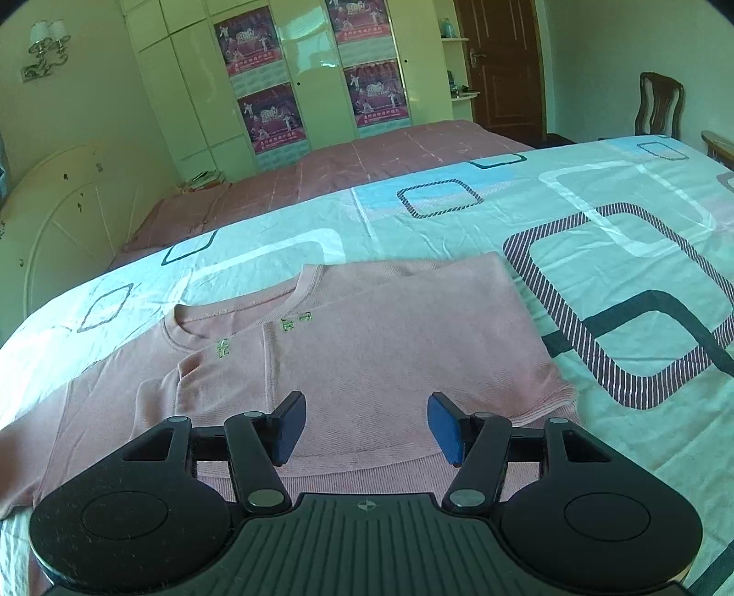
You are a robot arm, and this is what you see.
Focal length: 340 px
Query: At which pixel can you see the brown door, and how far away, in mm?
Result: [500, 64], 2319 millimeters
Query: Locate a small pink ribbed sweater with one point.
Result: [367, 339]
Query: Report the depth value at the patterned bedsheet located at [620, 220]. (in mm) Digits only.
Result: 344
